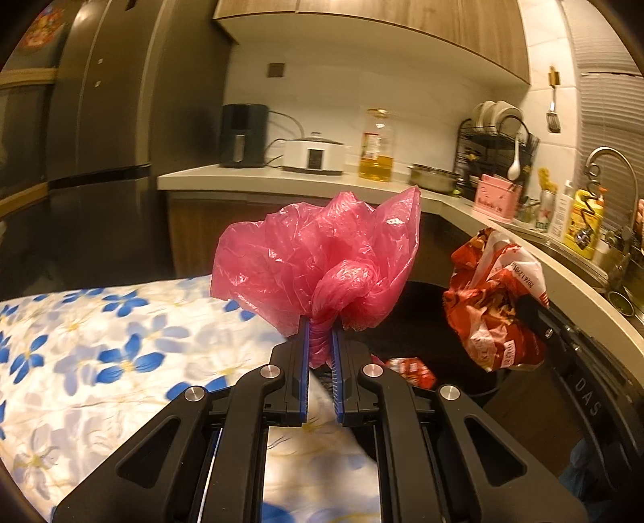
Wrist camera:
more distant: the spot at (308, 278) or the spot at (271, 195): the spot at (271, 195)
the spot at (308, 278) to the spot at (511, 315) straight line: 5 inches
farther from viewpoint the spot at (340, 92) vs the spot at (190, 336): the spot at (340, 92)
